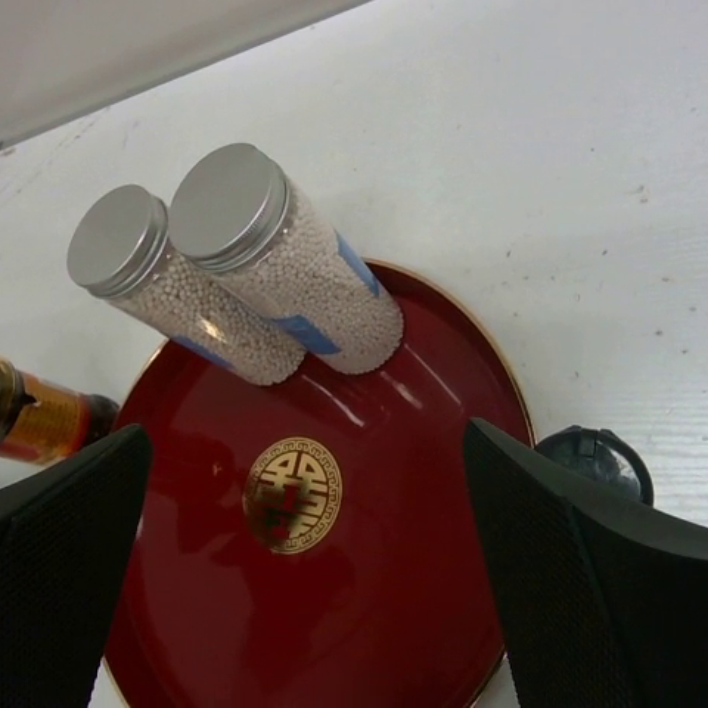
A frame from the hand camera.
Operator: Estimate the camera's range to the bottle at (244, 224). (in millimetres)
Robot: Depth: 237 millimetres.
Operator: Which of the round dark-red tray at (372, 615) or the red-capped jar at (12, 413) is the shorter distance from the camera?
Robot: It looks like the round dark-red tray is nearer.
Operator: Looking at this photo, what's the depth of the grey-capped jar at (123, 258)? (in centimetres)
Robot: Roughly 26.9 centimetres.
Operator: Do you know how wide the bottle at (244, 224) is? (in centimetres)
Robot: 5.4 centimetres, roughly.
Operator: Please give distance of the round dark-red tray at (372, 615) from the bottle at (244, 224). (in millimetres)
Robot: 211 millimetres or so.
